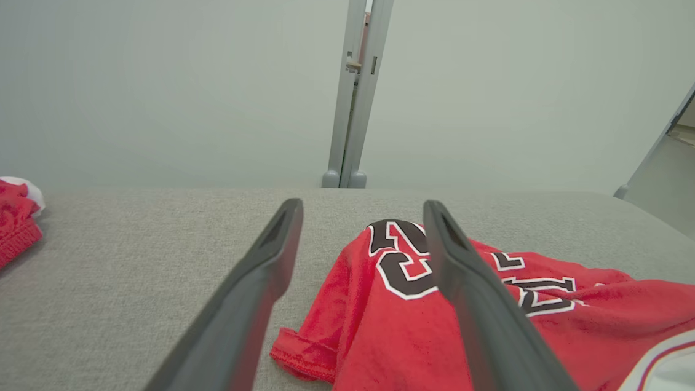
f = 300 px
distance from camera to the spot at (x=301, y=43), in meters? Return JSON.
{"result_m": 0.548}
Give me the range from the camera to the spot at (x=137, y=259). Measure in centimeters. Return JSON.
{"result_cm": 25.2}
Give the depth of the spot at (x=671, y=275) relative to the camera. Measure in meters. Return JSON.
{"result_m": 0.344}
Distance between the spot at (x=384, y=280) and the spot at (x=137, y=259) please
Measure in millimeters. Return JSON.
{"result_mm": 208}
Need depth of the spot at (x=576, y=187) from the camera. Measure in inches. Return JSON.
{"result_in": 36.3}
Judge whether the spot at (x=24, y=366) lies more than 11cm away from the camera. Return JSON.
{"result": true}
